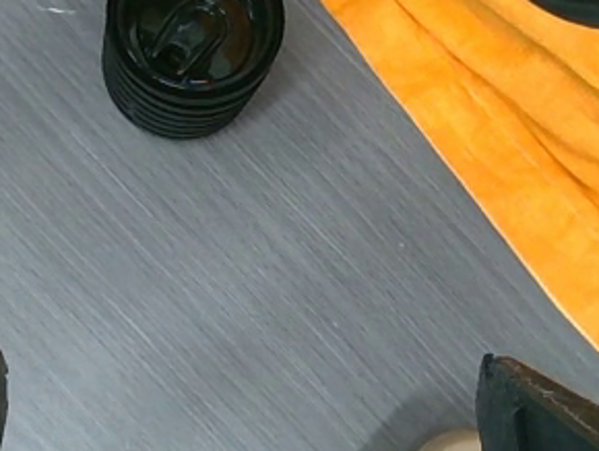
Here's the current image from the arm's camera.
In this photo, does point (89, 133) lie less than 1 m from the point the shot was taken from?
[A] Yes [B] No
A
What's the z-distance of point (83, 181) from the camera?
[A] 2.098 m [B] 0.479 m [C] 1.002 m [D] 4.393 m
B
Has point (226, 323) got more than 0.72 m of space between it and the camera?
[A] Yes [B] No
B
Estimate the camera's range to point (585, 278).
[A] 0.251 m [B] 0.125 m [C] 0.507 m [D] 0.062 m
C
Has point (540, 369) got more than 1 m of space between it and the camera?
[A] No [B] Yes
A
